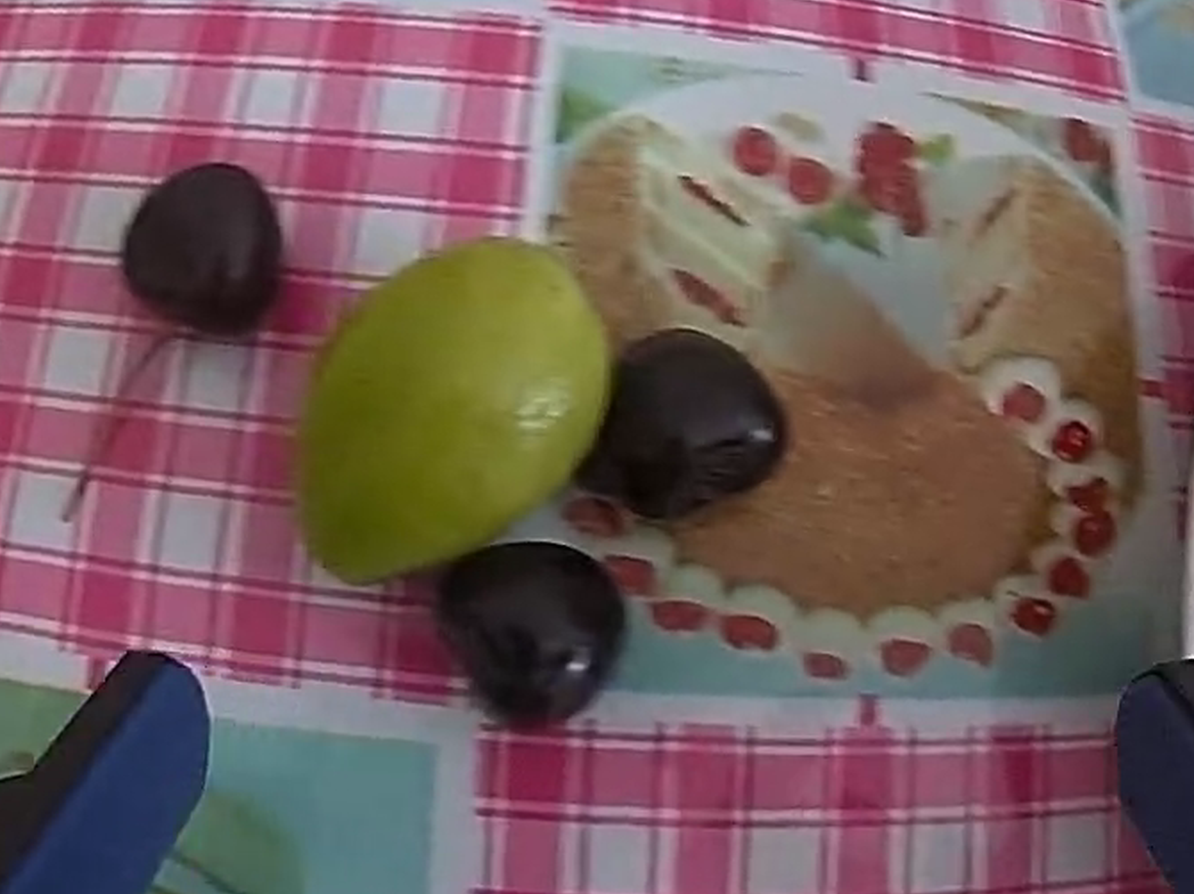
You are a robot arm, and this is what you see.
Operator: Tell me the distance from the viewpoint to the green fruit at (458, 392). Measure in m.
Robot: Roughly 0.139 metres.
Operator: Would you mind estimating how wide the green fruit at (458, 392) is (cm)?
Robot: Roughly 4.7 centimetres.
